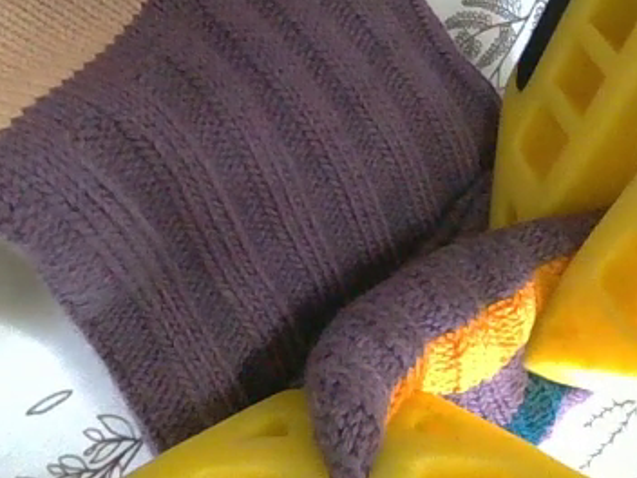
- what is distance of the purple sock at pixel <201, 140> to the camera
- Approximately 9.0cm.
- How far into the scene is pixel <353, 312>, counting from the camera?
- Approximately 8.8cm.
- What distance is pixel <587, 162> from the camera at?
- Approximately 9.8cm.
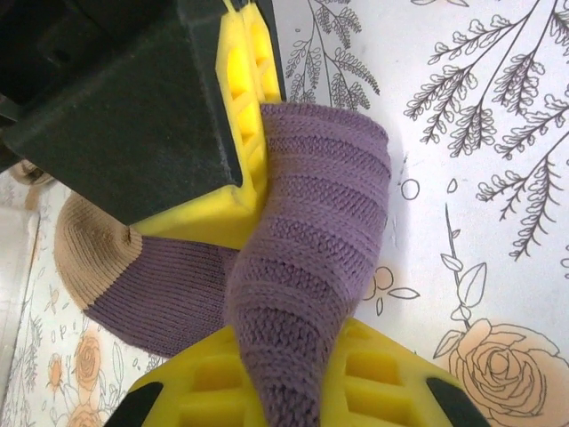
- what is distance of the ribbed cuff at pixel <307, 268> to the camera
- Approximately 7.1cm.
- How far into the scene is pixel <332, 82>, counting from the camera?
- Approximately 13.0cm.
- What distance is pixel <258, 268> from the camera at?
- Approximately 7.2cm.
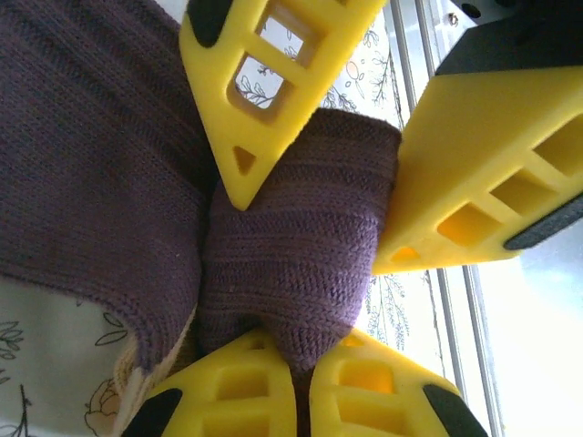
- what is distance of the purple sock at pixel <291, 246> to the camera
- Approximately 7.4cm.
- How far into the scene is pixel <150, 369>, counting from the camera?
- Approximately 7.2cm.
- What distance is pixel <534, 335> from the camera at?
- Approximately 27.2cm.
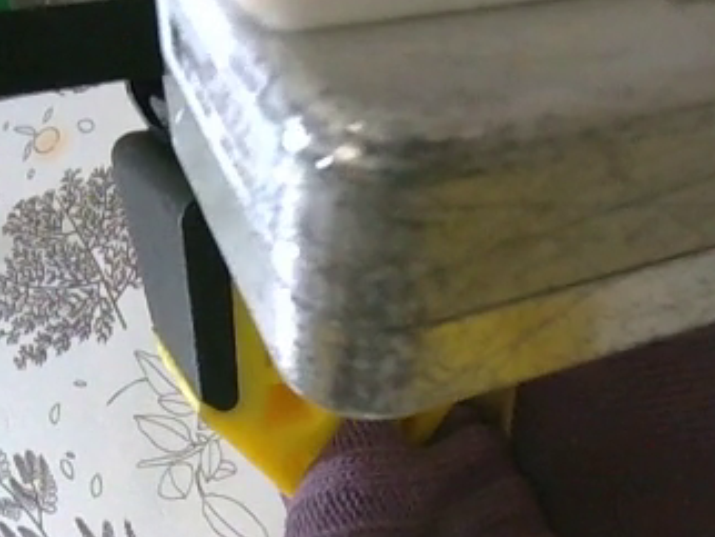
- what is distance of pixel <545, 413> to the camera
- Approximately 16.8cm.
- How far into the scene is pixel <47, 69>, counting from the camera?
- Approximately 9.8cm.
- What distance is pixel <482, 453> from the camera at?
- Approximately 14.7cm.
